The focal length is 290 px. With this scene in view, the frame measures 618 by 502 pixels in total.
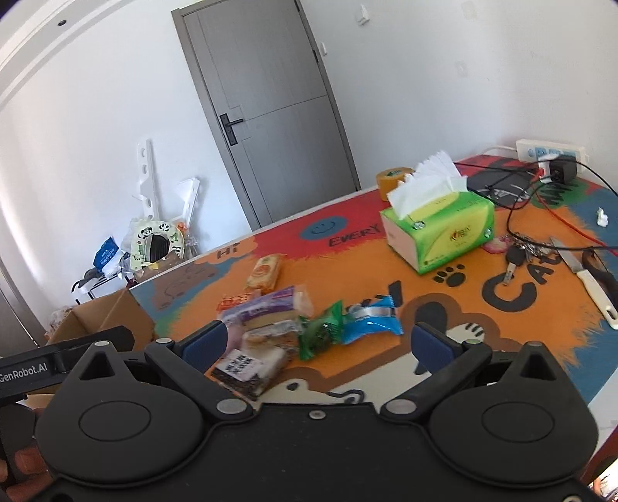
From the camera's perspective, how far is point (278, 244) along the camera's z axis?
1.807 feet

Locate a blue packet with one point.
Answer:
(372,323)

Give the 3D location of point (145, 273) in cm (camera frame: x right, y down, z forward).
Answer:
(-110.0, 11.5, 162.2)

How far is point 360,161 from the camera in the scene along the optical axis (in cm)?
185.5

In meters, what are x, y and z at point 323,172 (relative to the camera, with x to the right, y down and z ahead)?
(0.044, -0.586, 1.993)

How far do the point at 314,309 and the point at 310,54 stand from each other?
1915 millimetres

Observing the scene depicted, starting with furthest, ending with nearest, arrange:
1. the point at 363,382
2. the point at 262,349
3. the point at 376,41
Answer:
the point at 376,41, the point at 262,349, the point at 363,382

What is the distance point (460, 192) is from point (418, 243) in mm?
109

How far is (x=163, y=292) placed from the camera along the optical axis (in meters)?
0.532

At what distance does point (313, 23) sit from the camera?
4.682 ft

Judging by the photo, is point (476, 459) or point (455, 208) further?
point (455, 208)

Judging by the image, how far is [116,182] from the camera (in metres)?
1.638

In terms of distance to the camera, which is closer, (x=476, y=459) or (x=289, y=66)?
(x=476, y=459)

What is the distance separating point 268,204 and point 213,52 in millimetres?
1163

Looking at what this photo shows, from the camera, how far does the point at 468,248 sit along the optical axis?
0.334 m

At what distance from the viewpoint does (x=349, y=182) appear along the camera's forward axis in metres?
2.069

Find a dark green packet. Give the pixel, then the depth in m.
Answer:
(321,332), 0.272 m

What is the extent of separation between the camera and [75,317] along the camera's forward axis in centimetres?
34.7

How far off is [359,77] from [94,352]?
1.561 metres
